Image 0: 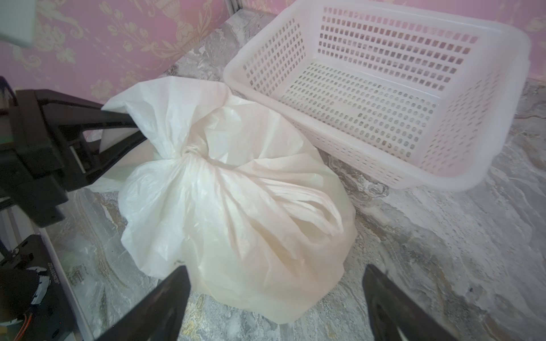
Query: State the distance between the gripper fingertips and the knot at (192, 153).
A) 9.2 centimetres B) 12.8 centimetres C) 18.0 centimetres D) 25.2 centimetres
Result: B
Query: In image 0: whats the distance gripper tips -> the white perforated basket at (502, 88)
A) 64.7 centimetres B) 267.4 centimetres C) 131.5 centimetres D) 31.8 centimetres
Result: D
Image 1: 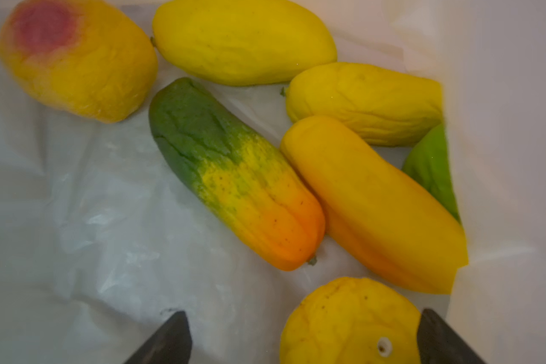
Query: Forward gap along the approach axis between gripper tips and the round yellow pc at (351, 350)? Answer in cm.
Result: 0.6 centimetres
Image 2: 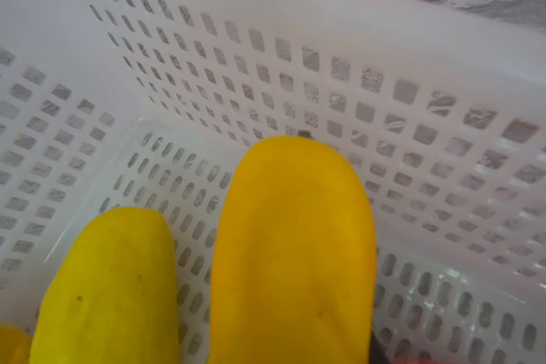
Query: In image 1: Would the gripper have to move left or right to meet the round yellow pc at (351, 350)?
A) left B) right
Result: B
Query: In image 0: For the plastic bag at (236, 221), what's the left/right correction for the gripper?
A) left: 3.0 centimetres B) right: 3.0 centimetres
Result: A
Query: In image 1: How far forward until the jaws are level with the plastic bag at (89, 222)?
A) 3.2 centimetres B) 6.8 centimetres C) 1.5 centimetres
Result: B
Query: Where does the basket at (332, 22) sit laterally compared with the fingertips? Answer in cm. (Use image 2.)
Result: right: 1.0 centimetres
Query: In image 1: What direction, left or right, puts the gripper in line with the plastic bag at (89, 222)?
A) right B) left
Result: B
